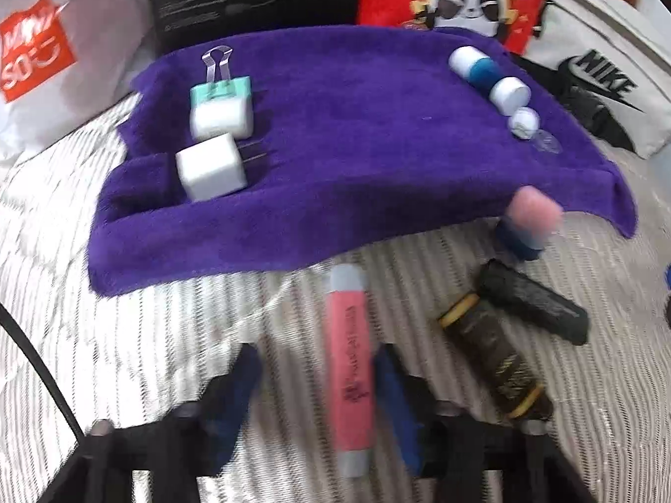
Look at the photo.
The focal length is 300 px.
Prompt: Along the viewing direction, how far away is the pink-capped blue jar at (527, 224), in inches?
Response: around 4.9 in

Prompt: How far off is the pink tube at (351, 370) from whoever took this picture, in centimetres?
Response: around 11.0 cm

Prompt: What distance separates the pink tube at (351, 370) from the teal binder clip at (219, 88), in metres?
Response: around 0.201 m

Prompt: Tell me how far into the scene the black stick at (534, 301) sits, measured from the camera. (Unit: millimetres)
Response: around 122 mm

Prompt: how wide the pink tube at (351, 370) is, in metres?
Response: around 0.017 m

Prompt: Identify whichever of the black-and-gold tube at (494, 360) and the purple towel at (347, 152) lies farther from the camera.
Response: the purple towel

